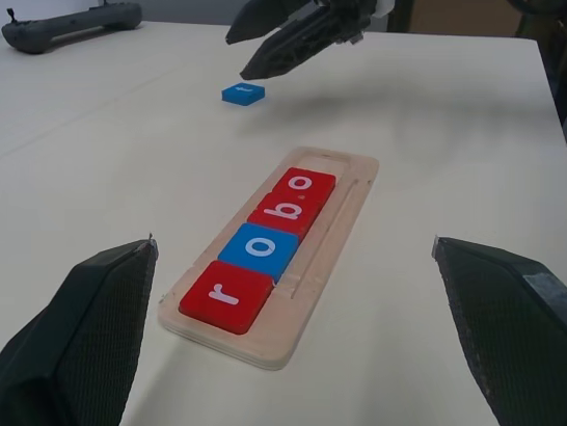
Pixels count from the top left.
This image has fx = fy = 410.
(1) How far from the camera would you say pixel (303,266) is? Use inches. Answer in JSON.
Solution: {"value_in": 7.4}
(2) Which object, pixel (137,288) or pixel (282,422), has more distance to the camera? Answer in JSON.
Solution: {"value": "pixel (282,422)"}
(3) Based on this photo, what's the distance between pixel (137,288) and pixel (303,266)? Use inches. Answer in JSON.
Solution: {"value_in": 4.3}
